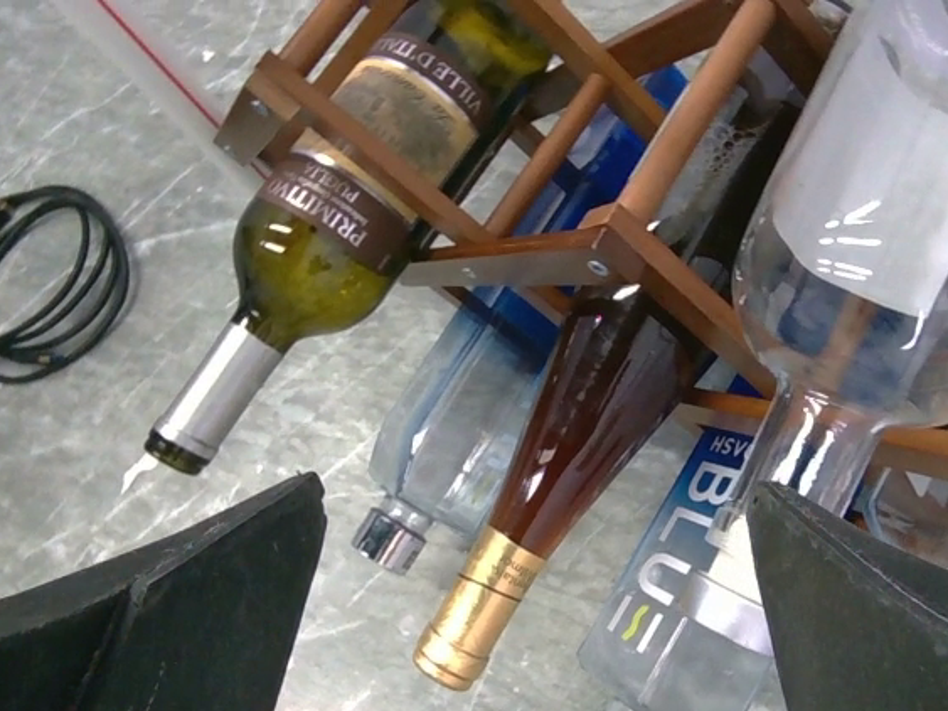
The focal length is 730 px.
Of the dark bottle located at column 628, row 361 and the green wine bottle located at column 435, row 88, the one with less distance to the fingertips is the dark bottle.
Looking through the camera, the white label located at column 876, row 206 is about 196 mm away.
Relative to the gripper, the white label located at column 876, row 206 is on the right.
